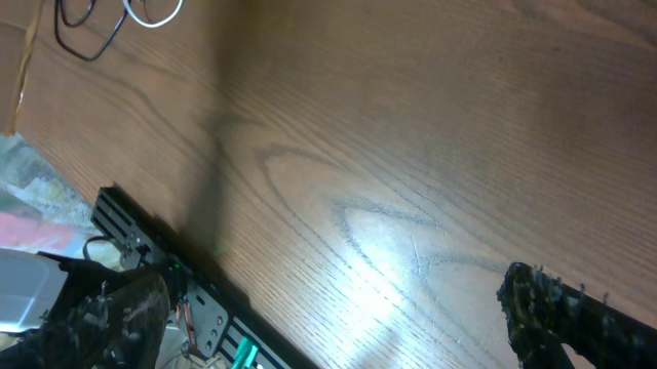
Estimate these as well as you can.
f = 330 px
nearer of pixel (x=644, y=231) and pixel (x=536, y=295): pixel (x=536, y=295)
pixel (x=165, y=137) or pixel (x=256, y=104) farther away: pixel (x=165, y=137)
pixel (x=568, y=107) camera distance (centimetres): 25.0
